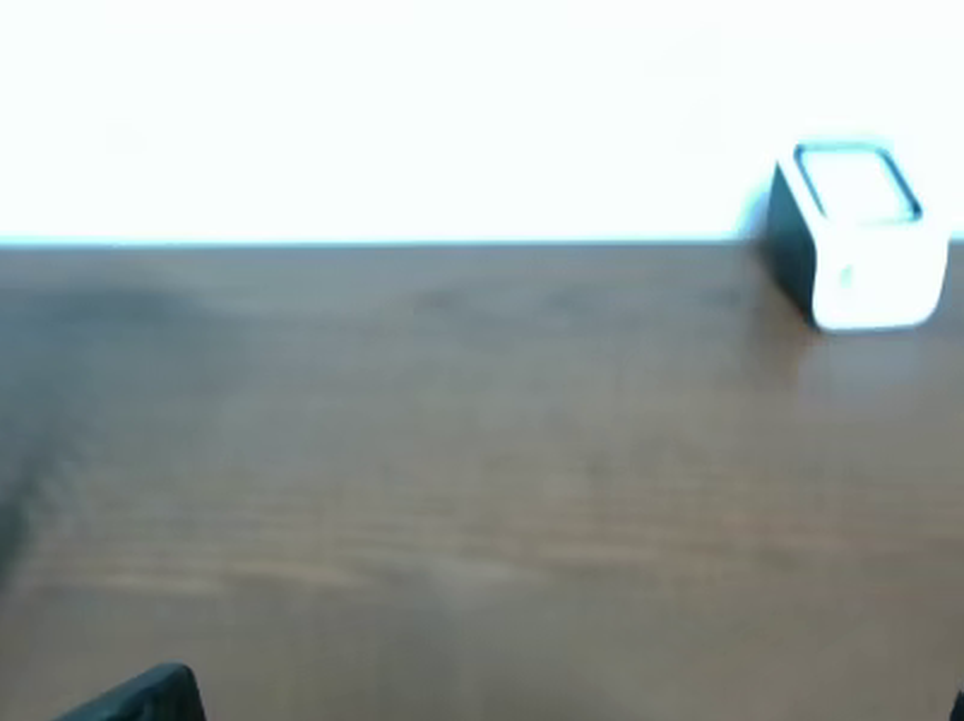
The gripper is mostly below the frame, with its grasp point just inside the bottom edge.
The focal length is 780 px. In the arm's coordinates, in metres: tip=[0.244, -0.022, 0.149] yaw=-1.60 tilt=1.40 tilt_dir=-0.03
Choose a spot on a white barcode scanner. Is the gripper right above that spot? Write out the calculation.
White barcode scanner: at (852, 236)
Going straight down, the gripper lands: below the image
Error right in the image ≈ 0.170 m
Error up in the image ≈ 0.397 m
Image right, in the arm's axes = (cos(yaw), sin(yaw)) = (cos(-1.60), sin(-1.60)) = (-0.029, -1.000)
Image up, in the arm's axes = (-sin(yaw), cos(yaw)) = (1.000, -0.029)
Move = error right × image right + error up × image up = 0.170 × (-0.029, -1.000) + 0.397 × (1.000, -0.029) = (0.392, -0.182) m
Goal = tip + move = (0.244, -0.022) + (0.392, -0.182) = (0.636, -0.204) m
Length of the move = √(0.392² + (-0.182)²) = 0.432 m
Lined up (within 0.02 m)? 0.432 ≥ 0.02, so no
